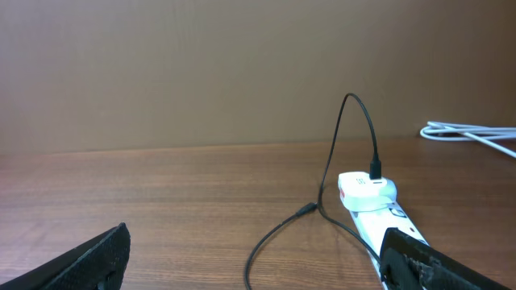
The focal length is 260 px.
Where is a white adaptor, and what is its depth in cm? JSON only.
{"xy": [368, 196], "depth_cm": 33.1}
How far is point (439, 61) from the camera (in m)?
0.527
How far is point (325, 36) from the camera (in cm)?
52.9
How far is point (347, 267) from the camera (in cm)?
30.0
